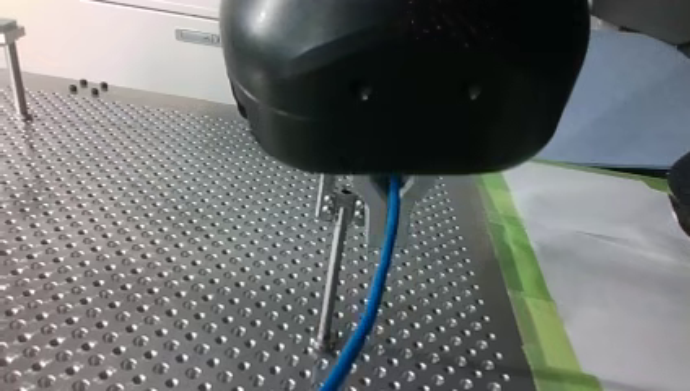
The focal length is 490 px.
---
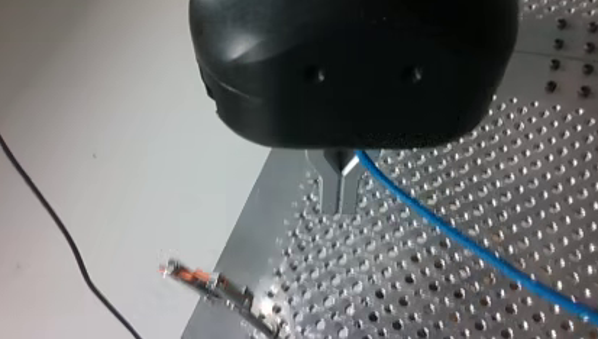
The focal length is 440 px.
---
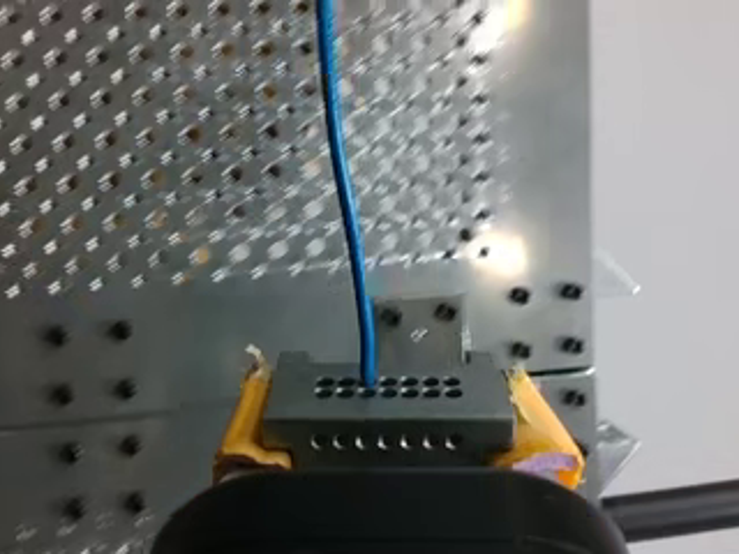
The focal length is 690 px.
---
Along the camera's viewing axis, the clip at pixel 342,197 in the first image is 29 cm out.
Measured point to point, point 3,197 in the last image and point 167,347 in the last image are 11 cm apart.
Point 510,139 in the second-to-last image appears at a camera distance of 42 cm.
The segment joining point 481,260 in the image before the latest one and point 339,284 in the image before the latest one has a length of 12 cm.
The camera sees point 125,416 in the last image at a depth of 36 cm.
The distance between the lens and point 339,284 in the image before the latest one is 38 cm.
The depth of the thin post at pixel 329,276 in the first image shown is 32 cm.
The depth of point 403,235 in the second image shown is 39 cm.
